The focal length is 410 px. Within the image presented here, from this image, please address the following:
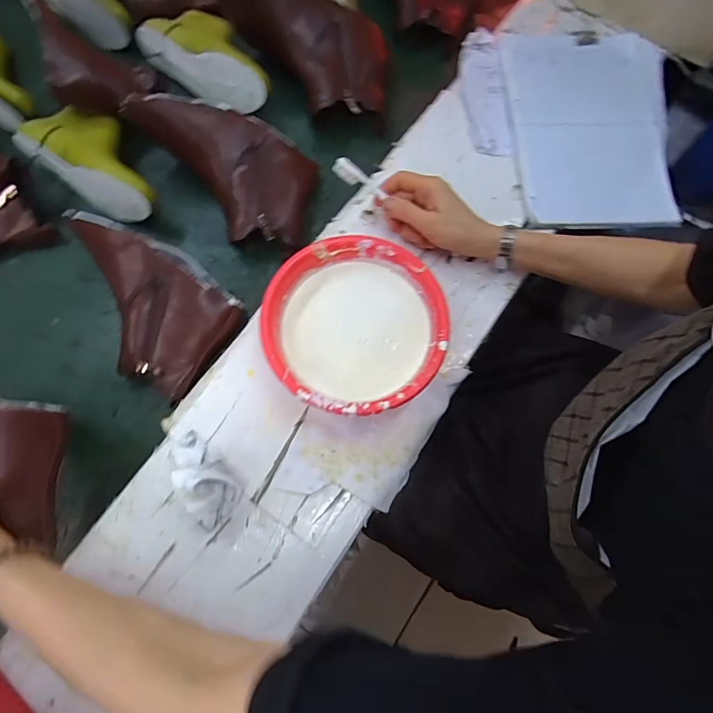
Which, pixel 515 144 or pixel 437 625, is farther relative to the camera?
pixel 437 625

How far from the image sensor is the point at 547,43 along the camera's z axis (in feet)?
2.018

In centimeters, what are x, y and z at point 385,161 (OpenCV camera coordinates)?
(4.0, -26.8, 56.7)

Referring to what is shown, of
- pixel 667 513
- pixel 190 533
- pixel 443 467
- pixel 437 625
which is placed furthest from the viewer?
pixel 437 625

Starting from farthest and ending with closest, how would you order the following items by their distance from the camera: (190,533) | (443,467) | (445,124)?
1. (445,124)
2. (443,467)
3. (190,533)

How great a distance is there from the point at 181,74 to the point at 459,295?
20.71 inches

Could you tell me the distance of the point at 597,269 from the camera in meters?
0.453

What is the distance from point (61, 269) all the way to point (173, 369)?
0.748 feet

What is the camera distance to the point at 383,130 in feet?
1.957

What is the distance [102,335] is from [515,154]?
0.611 m

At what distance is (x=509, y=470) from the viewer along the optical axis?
49.7 cm

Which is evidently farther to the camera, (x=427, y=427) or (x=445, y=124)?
(x=445, y=124)

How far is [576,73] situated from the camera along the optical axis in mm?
614

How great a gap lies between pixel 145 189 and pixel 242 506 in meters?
0.404

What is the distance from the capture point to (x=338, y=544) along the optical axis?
438 millimetres

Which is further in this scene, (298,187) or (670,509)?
(298,187)

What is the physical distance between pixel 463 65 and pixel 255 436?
1.959 feet

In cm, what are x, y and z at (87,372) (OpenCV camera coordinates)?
(-34.6, 2.0, 53.1)

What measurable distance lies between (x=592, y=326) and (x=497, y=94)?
1.632 ft

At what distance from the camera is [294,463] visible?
1.490ft

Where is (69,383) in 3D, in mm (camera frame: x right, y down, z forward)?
(-366, 35, 526)

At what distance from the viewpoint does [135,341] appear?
496 millimetres

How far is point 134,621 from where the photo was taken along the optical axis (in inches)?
11.62
